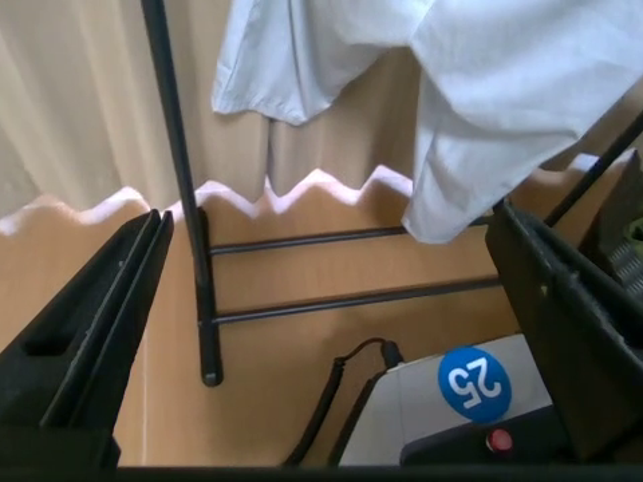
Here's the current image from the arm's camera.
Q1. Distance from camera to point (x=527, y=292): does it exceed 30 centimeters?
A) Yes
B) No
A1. B)

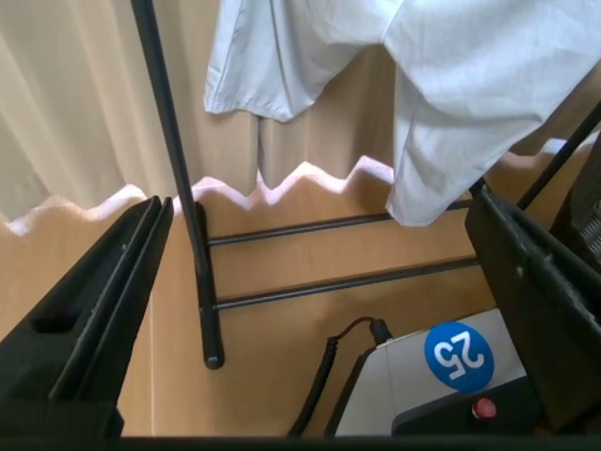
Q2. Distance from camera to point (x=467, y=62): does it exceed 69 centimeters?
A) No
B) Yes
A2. A)

